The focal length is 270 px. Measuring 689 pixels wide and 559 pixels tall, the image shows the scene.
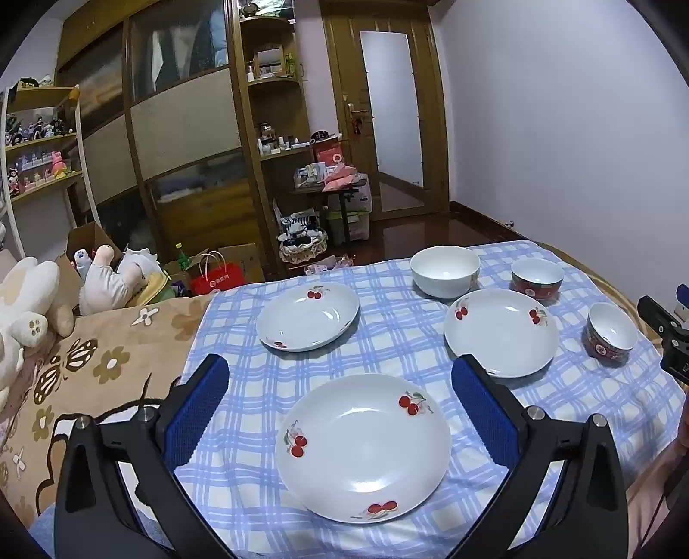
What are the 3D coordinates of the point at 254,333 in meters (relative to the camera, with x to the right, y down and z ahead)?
(-0.155, 0.096, 0.453)

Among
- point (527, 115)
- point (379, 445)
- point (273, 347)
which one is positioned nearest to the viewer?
point (379, 445)

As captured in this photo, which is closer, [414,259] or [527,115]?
[414,259]

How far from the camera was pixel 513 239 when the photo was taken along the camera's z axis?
1538 mm

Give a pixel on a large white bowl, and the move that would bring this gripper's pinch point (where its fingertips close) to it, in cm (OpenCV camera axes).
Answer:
[445,270], offset (21.3, -5.4, 38.1)

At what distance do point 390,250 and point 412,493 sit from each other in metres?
1.582

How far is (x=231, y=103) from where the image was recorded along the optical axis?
106.5 centimetres

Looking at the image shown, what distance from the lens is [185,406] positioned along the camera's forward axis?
69 millimetres

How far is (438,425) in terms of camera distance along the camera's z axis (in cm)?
24.5

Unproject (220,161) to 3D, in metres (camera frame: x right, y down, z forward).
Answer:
(-0.686, -0.674, 1.296)

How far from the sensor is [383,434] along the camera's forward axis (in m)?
0.266

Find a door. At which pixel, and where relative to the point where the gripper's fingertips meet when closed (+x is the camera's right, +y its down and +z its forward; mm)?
[387,108], offset (371, -1404, 1641)

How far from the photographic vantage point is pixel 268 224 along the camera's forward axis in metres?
1.426

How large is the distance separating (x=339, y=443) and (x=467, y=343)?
0.233 metres

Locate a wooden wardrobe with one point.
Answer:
[181, 129]

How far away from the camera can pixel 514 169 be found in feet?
4.406

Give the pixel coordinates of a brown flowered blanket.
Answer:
(99, 374)

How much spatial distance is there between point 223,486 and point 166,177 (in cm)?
161.4

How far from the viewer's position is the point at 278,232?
151.5cm

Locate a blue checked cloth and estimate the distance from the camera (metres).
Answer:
(387, 344), 0.385 metres

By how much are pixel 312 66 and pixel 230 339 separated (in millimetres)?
1973

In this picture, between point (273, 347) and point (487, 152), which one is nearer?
point (273, 347)
